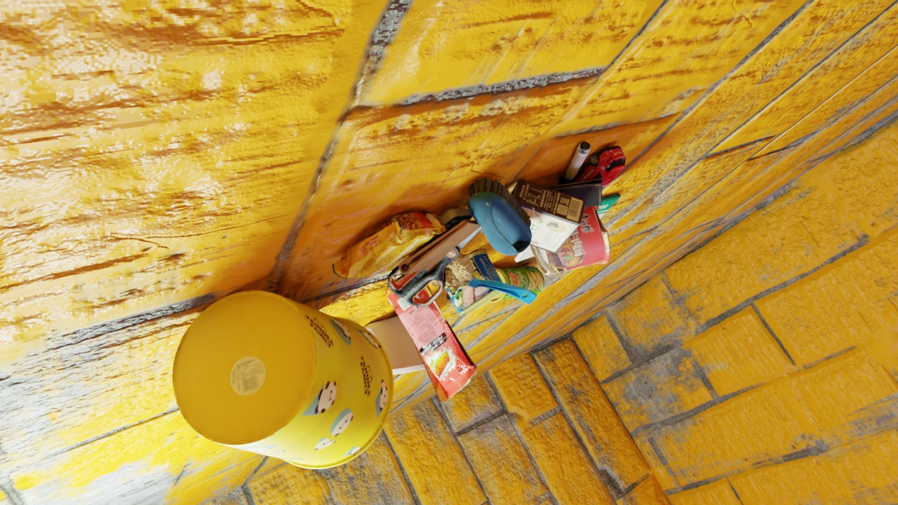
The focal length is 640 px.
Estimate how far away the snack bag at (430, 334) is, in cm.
107.7
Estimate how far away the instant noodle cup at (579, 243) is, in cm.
111.3
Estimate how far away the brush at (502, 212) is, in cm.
87.8
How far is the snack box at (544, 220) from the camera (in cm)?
96.5
